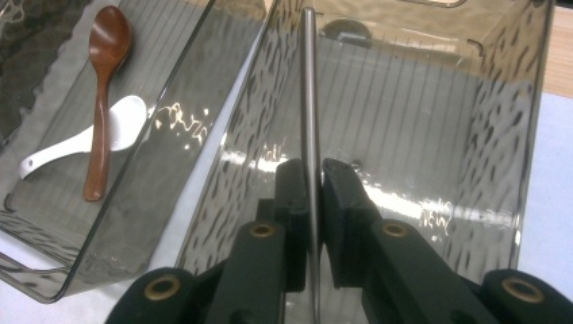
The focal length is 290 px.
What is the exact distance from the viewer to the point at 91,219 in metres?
0.243

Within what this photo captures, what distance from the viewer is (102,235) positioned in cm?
16.7

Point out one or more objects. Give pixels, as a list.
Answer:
- thin metal utensil handle (311, 87)

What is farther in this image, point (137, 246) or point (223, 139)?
point (137, 246)

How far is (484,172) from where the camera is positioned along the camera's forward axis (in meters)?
0.179

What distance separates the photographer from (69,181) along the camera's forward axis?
0.832 feet

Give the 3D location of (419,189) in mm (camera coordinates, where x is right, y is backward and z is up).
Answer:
(99, -216, -20)

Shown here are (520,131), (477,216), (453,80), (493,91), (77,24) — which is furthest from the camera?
(77,24)

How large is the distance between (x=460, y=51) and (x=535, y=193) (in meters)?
0.122

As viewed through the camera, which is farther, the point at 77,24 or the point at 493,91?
the point at 77,24

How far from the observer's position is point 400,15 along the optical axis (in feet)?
0.787

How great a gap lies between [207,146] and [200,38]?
88 mm

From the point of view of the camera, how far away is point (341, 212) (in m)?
0.075

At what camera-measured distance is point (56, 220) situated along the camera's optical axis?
0.809ft

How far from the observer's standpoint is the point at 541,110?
0.718ft

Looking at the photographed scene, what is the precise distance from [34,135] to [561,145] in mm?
429

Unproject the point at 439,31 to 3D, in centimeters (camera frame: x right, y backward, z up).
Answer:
(12.6, -23.9, 10.7)

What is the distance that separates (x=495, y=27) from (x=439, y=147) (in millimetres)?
100
